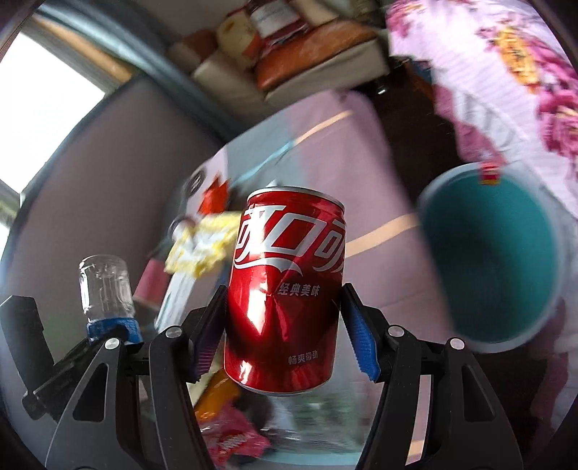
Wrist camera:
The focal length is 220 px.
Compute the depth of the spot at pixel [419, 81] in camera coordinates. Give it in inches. Depth: 22.0 in.
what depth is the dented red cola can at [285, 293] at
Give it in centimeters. It's about 9.0 cm away.
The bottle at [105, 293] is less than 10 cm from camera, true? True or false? False.
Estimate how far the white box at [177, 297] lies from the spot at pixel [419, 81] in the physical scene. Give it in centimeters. My estimate is 94.7 cm.
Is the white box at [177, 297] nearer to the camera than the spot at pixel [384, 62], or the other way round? It looks like the white box at [177, 297] is nearer.
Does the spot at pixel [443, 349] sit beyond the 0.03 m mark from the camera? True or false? True.
